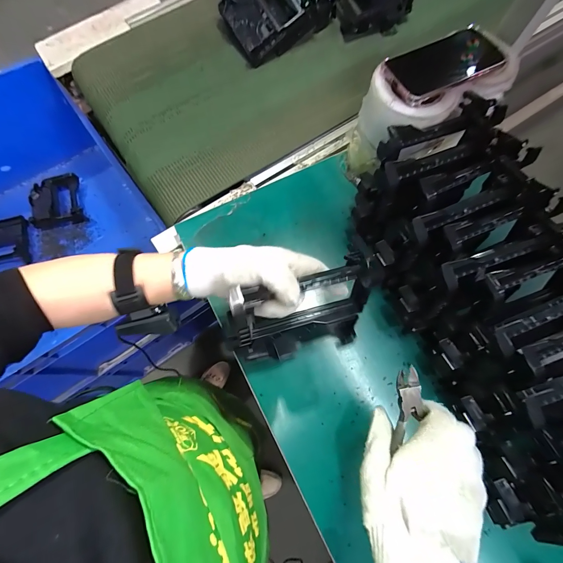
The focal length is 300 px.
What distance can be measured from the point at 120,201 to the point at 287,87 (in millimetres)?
758

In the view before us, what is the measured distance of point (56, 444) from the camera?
0.578 feet

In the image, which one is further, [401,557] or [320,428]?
[320,428]

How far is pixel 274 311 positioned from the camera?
1.095 ft

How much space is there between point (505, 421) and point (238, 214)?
0.46 meters

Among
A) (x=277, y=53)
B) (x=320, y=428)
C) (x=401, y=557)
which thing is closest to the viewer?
(x=401, y=557)

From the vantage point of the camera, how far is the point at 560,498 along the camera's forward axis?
0.29 meters

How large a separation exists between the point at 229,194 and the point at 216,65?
1.035 feet

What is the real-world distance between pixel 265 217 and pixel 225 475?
384 mm

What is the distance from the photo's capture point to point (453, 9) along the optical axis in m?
0.76

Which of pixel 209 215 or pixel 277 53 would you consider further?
pixel 277 53

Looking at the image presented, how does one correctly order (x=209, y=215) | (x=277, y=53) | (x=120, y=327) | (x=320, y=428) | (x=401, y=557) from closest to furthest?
(x=401, y=557) < (x=120, y=327) < (x=320, y=428) < (x=209, y=215) < (x=277, y=53)

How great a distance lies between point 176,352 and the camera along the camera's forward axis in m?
1.22

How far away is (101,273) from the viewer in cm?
32.4

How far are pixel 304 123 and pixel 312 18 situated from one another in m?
0.23

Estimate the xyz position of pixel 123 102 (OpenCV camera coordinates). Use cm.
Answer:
(-32.6, -37.0, 62.6)

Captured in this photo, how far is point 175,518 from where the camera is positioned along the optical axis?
18.6 cm

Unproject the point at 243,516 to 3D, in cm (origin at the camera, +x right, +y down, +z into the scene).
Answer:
(-4.1, 25.5, 32.7)

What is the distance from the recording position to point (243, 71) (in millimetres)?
647

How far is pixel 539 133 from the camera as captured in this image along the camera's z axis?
174.2 centimetres

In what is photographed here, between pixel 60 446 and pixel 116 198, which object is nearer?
pixel 60 446

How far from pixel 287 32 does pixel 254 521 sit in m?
0.83

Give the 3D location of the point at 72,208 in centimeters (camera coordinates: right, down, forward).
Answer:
(-70.2, -24.6, 101.5)
